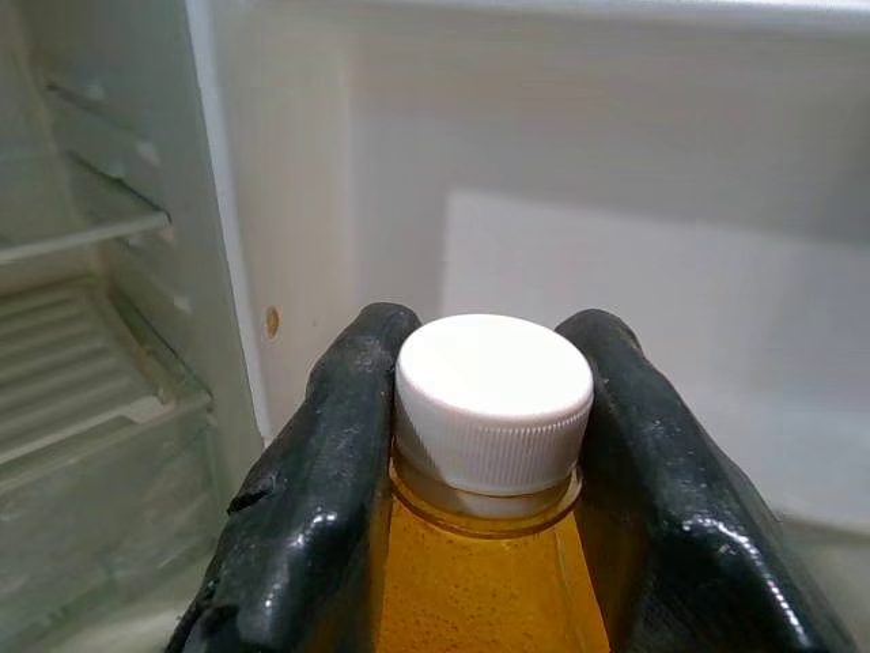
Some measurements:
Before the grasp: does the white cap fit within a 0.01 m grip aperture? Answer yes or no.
no
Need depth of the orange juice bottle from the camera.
approx. 0.075 m
